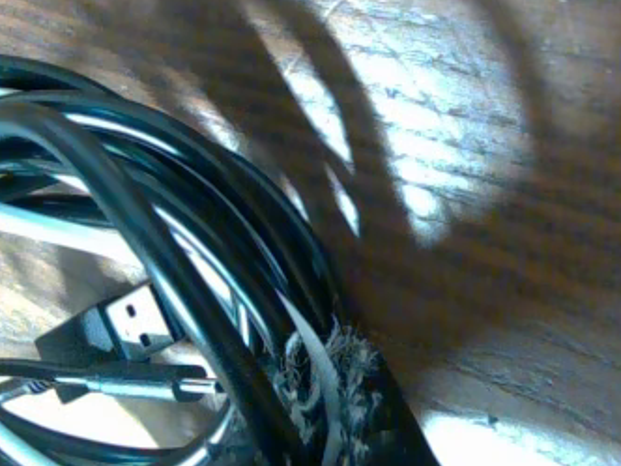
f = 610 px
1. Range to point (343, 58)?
Maybe 0.082 m.
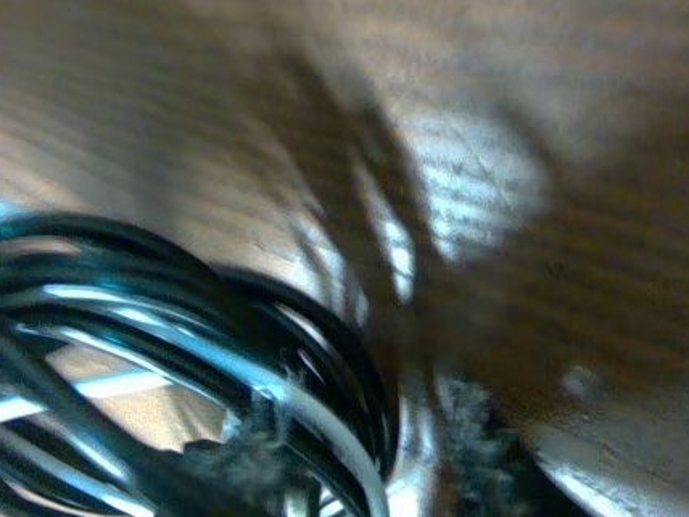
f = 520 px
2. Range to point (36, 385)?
Maybe 0.086 m.
